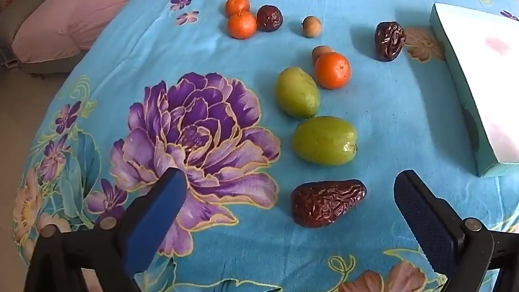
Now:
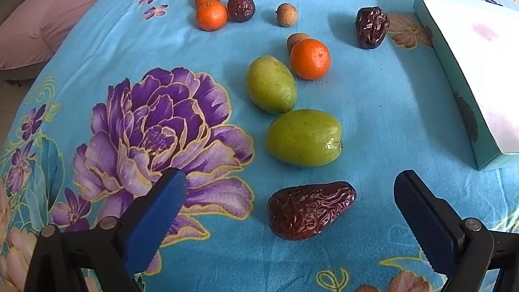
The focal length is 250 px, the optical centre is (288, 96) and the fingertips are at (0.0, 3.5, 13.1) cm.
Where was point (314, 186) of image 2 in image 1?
[331, 182]
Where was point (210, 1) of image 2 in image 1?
[240, 11]
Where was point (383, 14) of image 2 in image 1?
[400, 29]
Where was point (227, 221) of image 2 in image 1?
[254, 209]
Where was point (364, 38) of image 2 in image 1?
[382, 51]
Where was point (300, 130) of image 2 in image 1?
[321, 134]
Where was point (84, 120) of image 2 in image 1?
[121, 117]
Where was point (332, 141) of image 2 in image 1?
[348, 144]
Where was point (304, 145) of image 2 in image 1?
[324, 147]
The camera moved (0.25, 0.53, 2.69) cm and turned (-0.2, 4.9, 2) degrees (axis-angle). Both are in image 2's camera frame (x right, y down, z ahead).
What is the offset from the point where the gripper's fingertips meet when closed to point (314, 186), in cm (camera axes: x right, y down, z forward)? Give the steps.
In image 1: (331, 182)
Lens distortion: small
Corrected for the turn = (331, 182) rotated by (0.2, -4.9, -2) degrees = (312, 179)
Parallax in y = 179 - 186 = -7 px, too small to triangulate
Depth by eye ≈ 14.3 cm
Right of the camera ≈ 1.6 cm
Down from the camera ≈ 5.4 cm
From the fingertips = (right, down, depth) - fingertips = (1.6, 5.4, 14.3) - (0.0, 3.5, 13.1) = (1.6, 1.9, 1.2) cm
Between the fingers? no
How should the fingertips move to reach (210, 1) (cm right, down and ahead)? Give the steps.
In image 1: (240, 11)
Lens distortion: too large to triangulate
Depth by eye ≈ 26.9 cm
Right of the camera ≈ -9.2 cm
Down from the camera ≈ -11.2 cm
From the fingertips = (right, down, depth) - fingertips = (-9.2, -11.2, 26.9) - (0.0, 3.5, 13.1) = (-9.2, -14.7, 13.8) cm
Between the fingers? no
